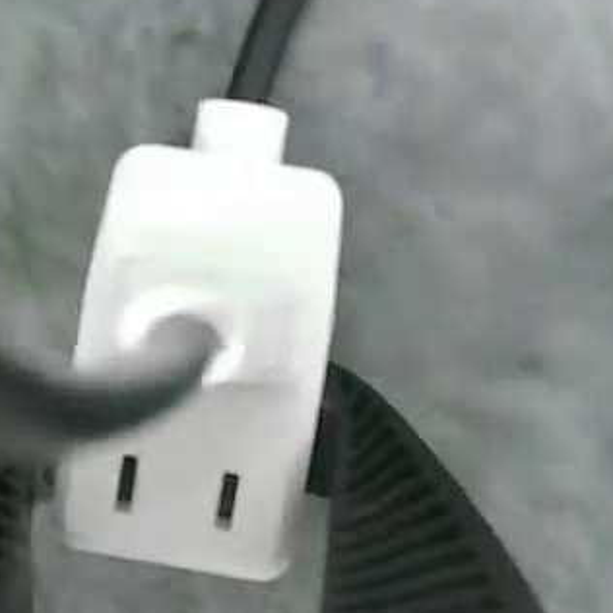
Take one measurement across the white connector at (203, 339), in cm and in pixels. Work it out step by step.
Actual span ≈ 5.9 cm
Edge pixels: (165, 564), (244, 103)
Span in pixels = √((244 - 165)² + (564 - 103)²) = 468 px
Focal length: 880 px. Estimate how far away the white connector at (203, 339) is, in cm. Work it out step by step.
Distance from the camera = focal length × actual span / span in pixels = 880 × 5.9 / 468 = 11.1 cm
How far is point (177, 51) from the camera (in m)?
0.141
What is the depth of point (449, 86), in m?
0.127
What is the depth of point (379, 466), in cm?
10.4
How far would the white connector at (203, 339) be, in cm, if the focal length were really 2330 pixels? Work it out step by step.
Distance from the camera = focal length × actual span / span in pixels = 2330 × 5.9 / 468 = 29.4 cm
